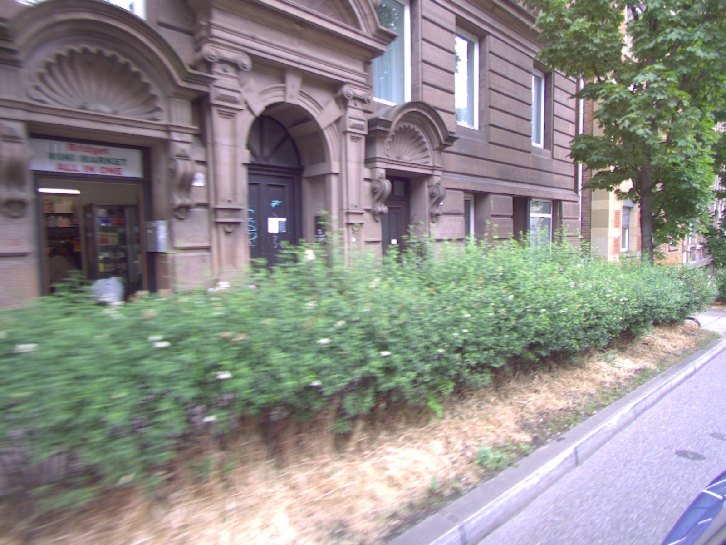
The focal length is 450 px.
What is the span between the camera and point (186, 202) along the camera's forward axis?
16.2 feet

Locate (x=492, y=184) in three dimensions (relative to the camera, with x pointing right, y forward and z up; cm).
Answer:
(278, 968, 181)

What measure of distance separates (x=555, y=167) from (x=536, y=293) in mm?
9488

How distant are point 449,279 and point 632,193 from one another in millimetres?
7678

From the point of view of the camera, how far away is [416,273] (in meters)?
3.79

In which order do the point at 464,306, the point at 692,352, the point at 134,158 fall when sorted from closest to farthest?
the point at 464,306 < the point at 134,158 < the point at 692,352

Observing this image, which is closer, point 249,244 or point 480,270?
point 480,270

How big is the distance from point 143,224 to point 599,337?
5436 millimetres

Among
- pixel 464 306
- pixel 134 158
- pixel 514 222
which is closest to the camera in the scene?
pixel 464 306

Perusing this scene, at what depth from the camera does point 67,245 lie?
6906 millimetres

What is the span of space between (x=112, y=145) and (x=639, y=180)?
26.8 feet

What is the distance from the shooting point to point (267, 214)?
6.71 m

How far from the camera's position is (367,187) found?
23.1 feet

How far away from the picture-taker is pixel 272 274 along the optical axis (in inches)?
106

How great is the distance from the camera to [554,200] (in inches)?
492

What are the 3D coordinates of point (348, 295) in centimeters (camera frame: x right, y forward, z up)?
(-9, 277, -14)

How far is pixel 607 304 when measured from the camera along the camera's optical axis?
5098 millimetres

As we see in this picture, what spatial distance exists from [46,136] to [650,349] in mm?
8331

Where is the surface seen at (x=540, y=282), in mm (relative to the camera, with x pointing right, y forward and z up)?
(1575, 4039, -84)

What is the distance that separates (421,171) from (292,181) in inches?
95.2

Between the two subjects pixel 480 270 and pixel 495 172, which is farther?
pixel 495 172

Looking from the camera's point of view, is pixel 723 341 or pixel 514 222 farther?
pixel 514 222

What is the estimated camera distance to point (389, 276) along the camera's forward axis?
10.5ft
